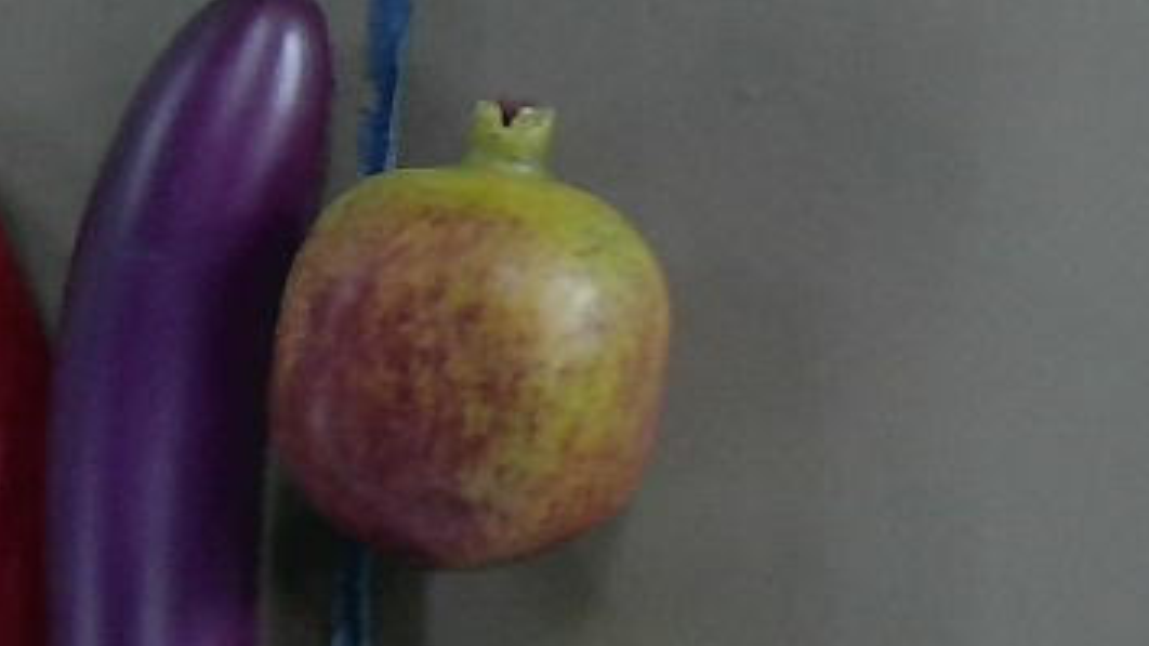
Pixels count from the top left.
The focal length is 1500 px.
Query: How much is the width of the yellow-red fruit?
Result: 2.9 inches
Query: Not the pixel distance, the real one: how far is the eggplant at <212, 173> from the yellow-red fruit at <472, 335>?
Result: 3.1 inches
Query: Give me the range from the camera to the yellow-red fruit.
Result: 10.0 inches
